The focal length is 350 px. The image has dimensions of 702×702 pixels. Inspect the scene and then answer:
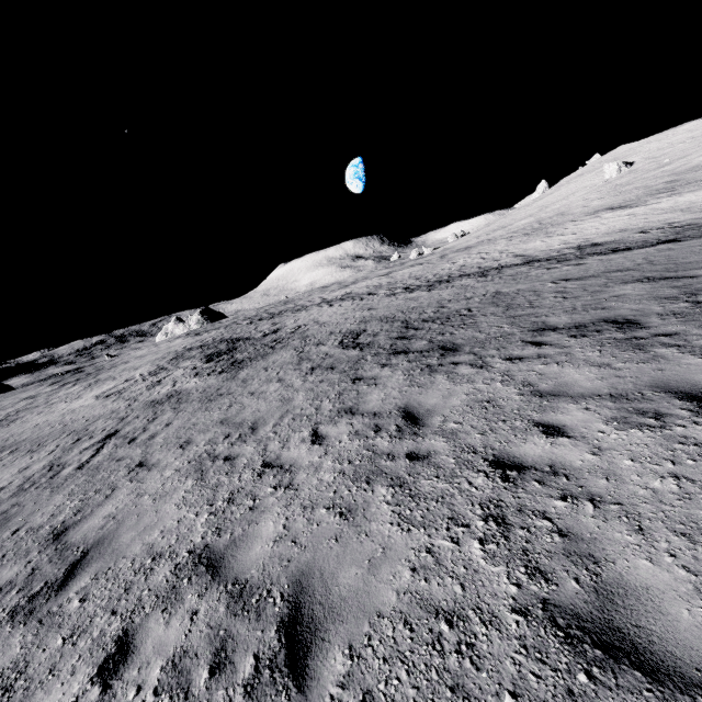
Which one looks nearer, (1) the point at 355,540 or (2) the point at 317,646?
(2) the point at 317,646

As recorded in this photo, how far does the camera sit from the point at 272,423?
860 centimetres

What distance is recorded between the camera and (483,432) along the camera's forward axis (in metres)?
5.53

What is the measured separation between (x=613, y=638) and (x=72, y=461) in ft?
42.5

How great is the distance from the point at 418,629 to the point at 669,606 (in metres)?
1.87

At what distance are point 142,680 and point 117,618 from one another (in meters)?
1.11

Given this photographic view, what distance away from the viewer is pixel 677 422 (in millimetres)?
4457

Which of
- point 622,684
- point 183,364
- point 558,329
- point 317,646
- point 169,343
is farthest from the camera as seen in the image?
point 169,343

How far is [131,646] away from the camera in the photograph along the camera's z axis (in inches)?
142

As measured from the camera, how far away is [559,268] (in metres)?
18.2

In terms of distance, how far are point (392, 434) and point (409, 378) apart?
108 inches

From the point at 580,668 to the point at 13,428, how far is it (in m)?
27.1

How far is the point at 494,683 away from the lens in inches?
96.4

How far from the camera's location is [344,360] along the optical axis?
1264 cm

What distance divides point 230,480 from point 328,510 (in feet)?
8.20

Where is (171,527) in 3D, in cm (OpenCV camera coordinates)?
(-282, 277, 552)

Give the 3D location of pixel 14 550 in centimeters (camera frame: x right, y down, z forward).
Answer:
(-601, 356, 628)

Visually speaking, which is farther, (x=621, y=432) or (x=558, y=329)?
(x=558, y=329)

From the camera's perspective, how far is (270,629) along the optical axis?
11.0 feet

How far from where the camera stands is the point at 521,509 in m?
3.85

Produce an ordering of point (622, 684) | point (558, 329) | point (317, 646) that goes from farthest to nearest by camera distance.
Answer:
point (558, 329), point (317, 646), point (622, 684)

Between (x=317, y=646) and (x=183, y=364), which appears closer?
(x=317, y=646)

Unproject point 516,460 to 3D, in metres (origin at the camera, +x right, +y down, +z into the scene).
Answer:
(2.20, 1.45, 4.67)
